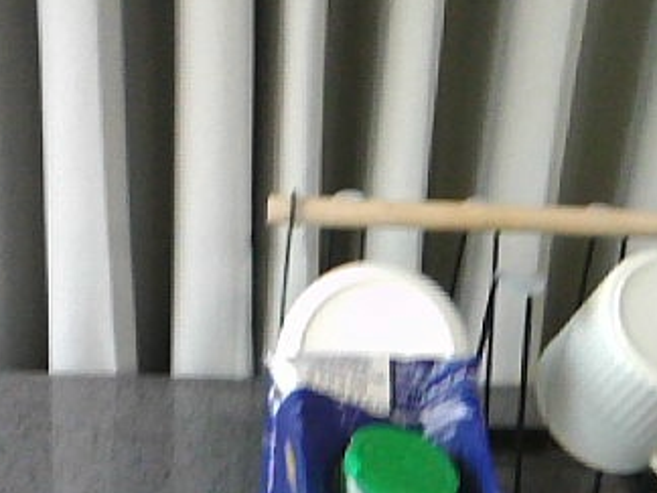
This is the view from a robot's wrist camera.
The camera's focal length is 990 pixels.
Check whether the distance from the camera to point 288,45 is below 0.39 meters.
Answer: No.
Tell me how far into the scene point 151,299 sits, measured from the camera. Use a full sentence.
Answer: Point 151,299 sits 0.693 meters from the camera.
